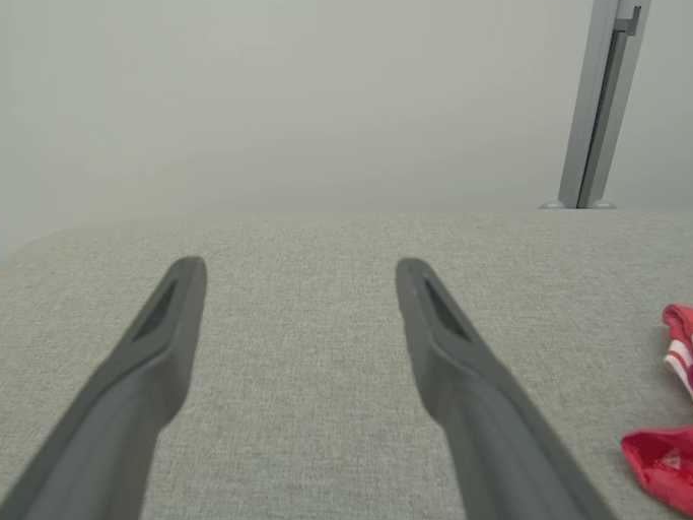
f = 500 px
I'm wondering how far the spot at (84, 174) is from the spot at (588, 364). Use inches. Number only.
31.1
Which of these is closer to the viewer: the spot at (84, 174) or the spot at (588, 364)?
spot at (588, 364)
How much distance separates the camera from the spot at (566, 9)? Use inches. Number only.
24.5
The spot at (377, 434) is how far from the spot at (182, 156)? Use inches. Number only.
25.1
